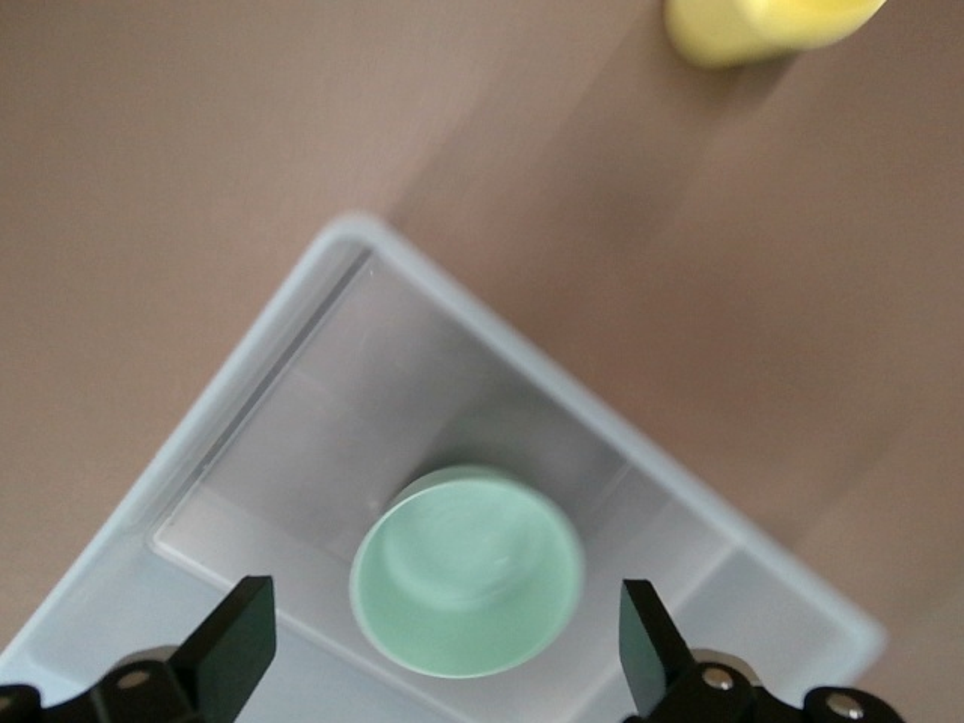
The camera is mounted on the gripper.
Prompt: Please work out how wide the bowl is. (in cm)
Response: 11.8cm.

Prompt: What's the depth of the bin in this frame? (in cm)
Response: 30.3cm.

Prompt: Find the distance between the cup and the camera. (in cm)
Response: 23.3cm.

